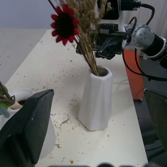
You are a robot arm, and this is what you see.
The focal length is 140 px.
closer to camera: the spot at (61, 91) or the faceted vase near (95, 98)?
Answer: The faceted vase near (95, 98).
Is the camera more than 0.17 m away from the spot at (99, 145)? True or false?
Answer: True.
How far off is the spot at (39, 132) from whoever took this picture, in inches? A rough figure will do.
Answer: 3 in.
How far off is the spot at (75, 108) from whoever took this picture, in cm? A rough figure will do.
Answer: 35 cm.
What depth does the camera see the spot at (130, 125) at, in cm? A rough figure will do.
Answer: 32 cm.
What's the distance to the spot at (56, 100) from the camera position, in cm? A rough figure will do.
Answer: 37 cm.
